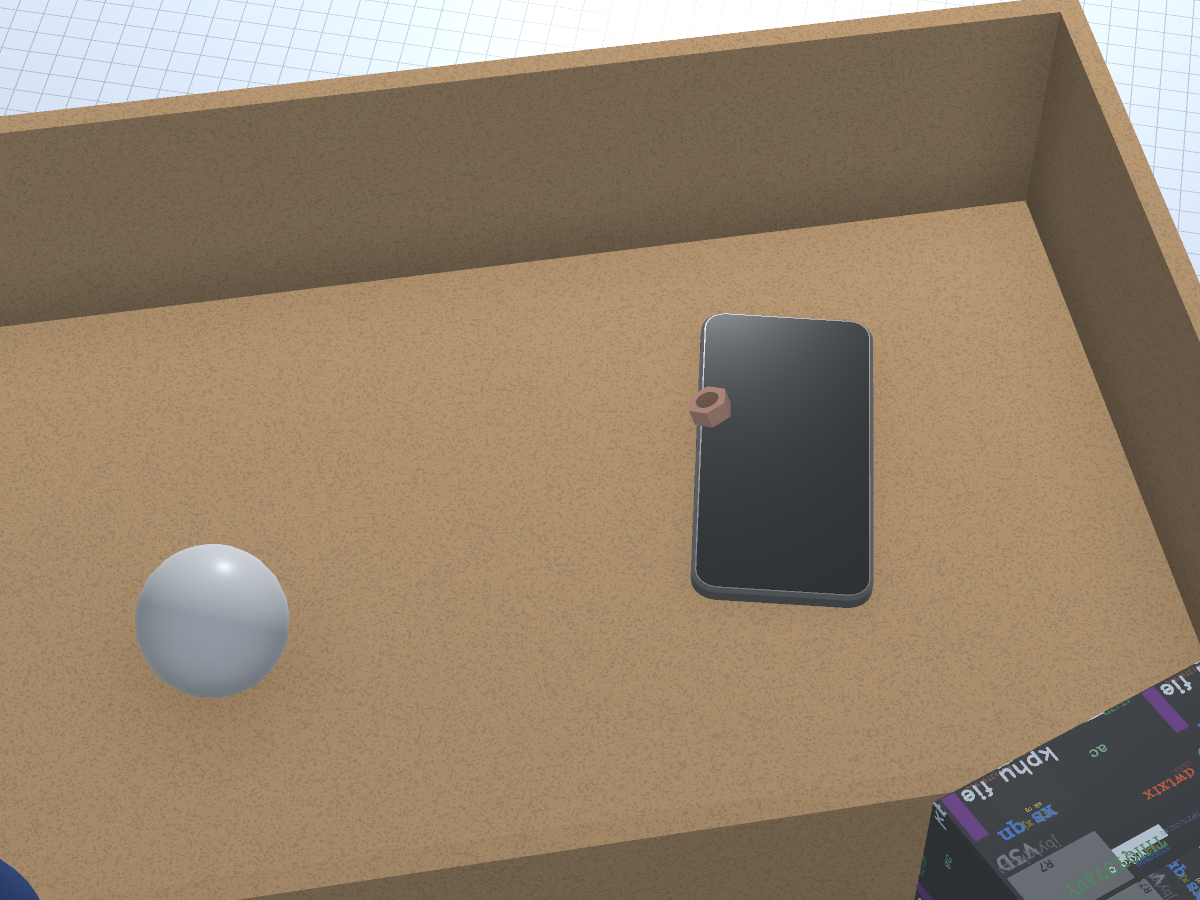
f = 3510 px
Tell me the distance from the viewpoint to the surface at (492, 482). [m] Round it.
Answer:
1.5
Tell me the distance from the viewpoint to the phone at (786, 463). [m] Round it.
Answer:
1.5
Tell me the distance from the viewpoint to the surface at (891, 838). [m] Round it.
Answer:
1.3
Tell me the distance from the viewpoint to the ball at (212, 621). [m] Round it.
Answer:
1.4
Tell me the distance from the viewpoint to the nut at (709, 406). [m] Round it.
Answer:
1.5
